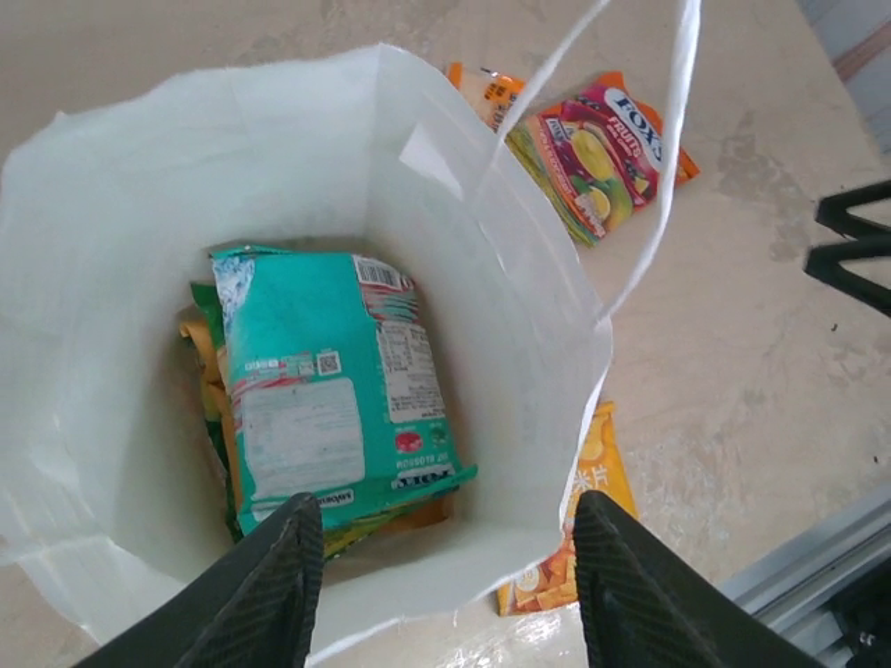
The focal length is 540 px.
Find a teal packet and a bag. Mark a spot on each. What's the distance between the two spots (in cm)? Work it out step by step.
Teal packet: pixel (338, 407), depth ≈ 28.8 cm
Bag: pixel (351, 146), depth ≈ 24.4 cm
Offset in the image plane ≈ 12.4 cm
Depth offset = 28.8 − 24.4 = 4.4 cm
Distance = √(offset in the image plane² + depth offset²) = √(12.4² + 4.4²) = 13.2 cm
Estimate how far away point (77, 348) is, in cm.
19.8
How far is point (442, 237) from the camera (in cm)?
27.6
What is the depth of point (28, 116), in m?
0.42
